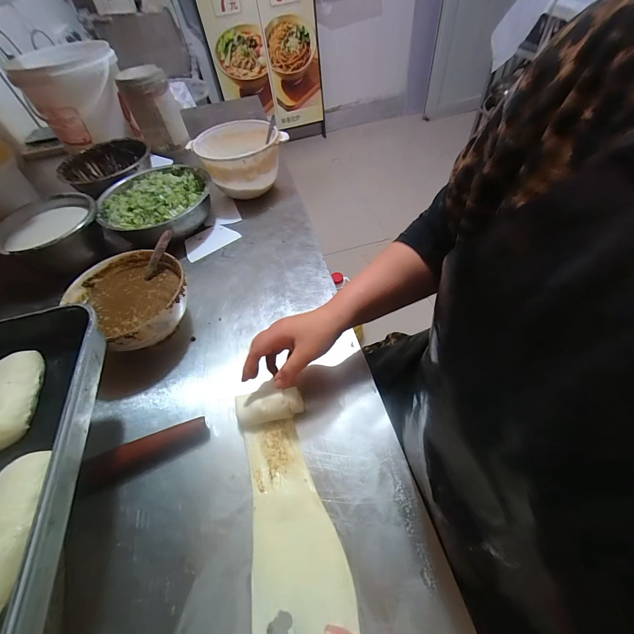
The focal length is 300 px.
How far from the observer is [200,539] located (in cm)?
33.3

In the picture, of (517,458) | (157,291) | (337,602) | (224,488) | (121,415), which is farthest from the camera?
(157,291)

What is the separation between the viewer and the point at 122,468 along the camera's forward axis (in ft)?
1.22

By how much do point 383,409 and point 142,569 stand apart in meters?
0.32

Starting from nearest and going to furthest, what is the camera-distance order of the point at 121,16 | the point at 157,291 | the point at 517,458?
the point at 517,458 → the point at 157,291 → the point at 121,16

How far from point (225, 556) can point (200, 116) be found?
1393mm

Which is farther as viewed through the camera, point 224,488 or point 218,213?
point 218,213

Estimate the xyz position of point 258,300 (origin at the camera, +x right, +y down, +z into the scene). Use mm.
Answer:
(-103, -28, 533)

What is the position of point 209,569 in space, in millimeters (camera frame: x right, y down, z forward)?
(-113, 265, 317)

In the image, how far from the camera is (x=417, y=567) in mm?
302

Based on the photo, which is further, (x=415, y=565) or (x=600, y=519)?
(x=415, y=565)

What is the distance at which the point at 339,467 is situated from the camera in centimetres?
36.3

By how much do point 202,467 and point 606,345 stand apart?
40.6 cm

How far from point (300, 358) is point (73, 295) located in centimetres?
38.9

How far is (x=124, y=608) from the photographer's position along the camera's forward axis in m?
0.30

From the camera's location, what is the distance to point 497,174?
0.20 meters

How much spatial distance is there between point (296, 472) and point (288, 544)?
2.70 inches

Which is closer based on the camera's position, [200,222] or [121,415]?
[121,415]

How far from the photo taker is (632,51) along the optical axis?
0.14 meters

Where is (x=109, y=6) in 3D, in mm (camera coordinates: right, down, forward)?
(-1109, -1658, 1612)

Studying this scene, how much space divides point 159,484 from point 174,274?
312 millimetres

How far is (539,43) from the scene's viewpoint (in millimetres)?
1521

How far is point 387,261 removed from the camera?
0.38 metres
